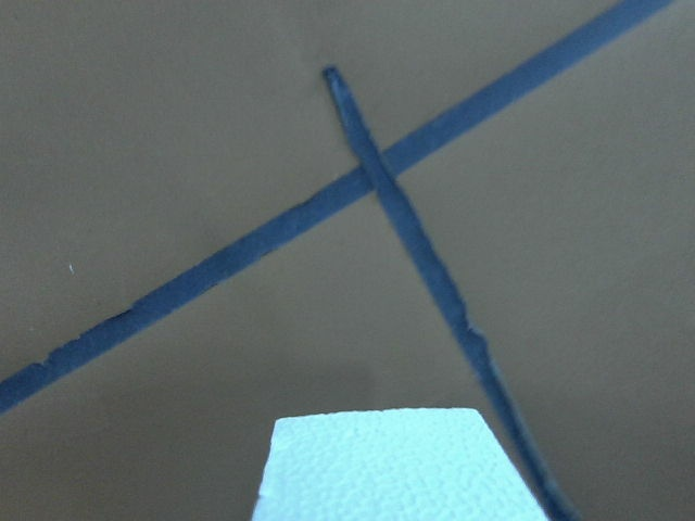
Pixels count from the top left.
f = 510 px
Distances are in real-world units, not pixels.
The spot at (382,33) and the spot at (614,270) are 11.8 centimeters apart.
The distance from the camera to the spot at (481,114) is 17.7 centimeters.
A string stretched from the spot at (623,85) to the spot at (481,114) would measure 5.2 centimeters.
